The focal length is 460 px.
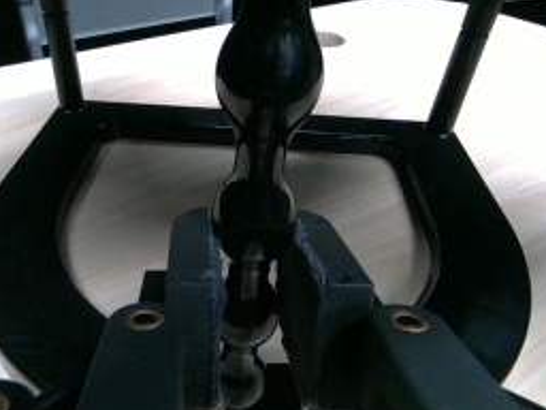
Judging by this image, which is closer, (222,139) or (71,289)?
(71,289)

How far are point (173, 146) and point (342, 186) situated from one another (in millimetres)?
112

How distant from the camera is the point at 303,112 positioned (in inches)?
3.30

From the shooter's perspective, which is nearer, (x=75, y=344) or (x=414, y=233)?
(x=75, y=344)

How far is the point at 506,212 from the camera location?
11.19 inches

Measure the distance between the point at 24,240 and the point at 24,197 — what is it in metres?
0.04

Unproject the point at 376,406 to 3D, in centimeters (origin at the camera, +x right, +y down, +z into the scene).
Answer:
(1.5, 3.0, 7.1)

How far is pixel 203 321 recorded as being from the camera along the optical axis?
7.6 cm

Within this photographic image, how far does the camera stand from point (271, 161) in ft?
0.28

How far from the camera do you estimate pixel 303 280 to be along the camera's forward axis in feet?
0.28

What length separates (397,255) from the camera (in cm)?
24.7

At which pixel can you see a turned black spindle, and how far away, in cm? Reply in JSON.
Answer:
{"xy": [263, 120], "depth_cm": 8.1}

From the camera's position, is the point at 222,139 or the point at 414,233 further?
the point at 222,139

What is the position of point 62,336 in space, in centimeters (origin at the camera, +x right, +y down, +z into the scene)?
(-8.1, 5.1, 16.8)

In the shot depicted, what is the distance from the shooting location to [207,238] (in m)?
0.09

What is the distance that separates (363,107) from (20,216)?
0.861ft

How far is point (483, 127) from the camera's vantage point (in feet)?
1.20

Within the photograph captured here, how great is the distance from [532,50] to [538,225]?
300mm
